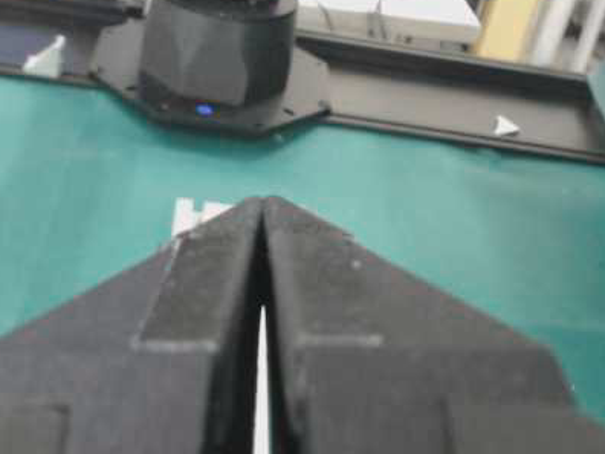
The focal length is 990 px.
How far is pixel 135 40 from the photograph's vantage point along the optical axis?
0.82m

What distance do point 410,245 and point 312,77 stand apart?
206mm

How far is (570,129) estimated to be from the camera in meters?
0.92

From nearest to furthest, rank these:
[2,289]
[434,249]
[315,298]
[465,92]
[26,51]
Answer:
[315,298], [2,289], [434,249], [26,51], [465,92]

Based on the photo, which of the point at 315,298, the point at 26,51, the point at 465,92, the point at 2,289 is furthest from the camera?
the point at 465,92

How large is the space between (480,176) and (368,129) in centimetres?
9.9

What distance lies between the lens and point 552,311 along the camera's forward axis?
66.2 centimetres

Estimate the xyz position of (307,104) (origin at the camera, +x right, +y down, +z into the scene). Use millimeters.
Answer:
(4, -97, 787)

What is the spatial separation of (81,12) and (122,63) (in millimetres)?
135

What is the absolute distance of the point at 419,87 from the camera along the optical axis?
922 millimetres

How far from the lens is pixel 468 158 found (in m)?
0.82

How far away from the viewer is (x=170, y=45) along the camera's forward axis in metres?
0.71

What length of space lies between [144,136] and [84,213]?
11.9cm

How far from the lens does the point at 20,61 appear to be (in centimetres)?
79.7

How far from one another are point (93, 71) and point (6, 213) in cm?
18.7

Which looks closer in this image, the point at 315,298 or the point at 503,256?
the point at 315,298

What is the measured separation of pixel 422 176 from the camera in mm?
779

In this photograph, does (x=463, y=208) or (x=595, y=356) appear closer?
(x=595, y=356)

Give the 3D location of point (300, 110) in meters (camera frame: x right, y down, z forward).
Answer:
(-0.002, -0.091, 0.774)

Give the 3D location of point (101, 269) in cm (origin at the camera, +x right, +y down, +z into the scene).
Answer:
(-12.0, 2.6, 59.1)

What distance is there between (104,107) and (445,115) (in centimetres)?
30.6

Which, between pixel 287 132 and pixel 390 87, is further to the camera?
pixel 390 87

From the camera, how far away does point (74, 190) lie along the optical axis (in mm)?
658
